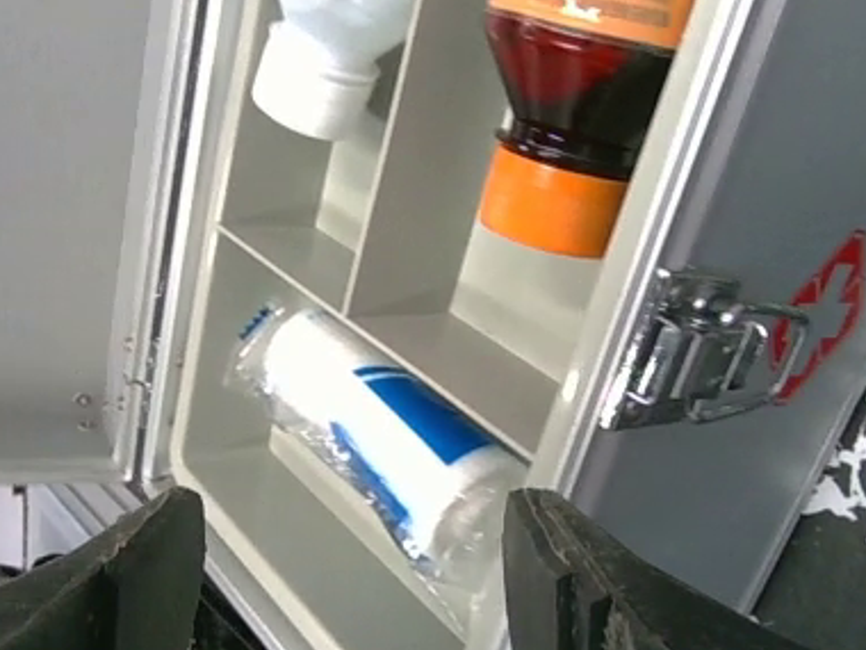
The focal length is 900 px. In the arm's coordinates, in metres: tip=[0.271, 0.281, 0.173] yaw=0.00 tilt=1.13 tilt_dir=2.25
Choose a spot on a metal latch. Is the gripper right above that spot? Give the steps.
Metal latch: at (689, 368)
Where the gripper would land: (810, 427)
Error right in the image ≈ 0.034 m (measured in the arm's xy plane; from this camera angle, the point appears left of the landing spot)
Error up in the image ≈ 0.023 m
Image right, in the arm's axes = (cos(yaw), sin(yaw)) = (cos(0.00), sin(0.00)) = (1.000, 0.000)
Image up, in the arm's axes = (-sin(yaw), cos(yaw)) = (0.000, 1.000)
Move = error right * image right + error up * image up = 0.034 * (1.000, 0.000) + 0.023 * (0.000, 1.000) = (0.034, 0.023) m
Goal = tip + move = (0.271, 0.281) + (0.034, 0.023) = (0.305, 0.304) m
Length of the move = sqrt(0.034^2 + 0.023^2) = 0.041 m
Lined up (within 0.02 m)? 0.041 >= 0.02, so no
